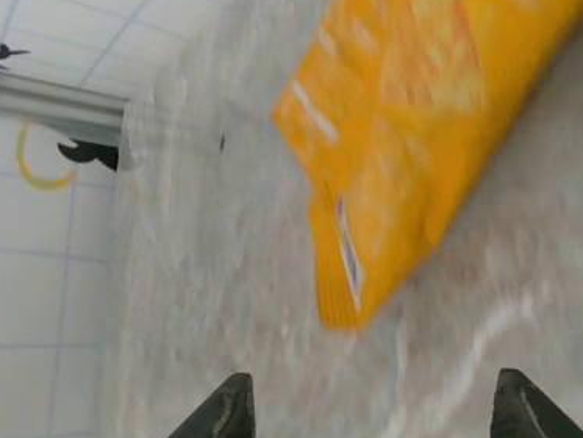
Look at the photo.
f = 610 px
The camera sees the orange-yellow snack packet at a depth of 17.4cm.
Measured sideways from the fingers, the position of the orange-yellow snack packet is 2.2cm to the right.
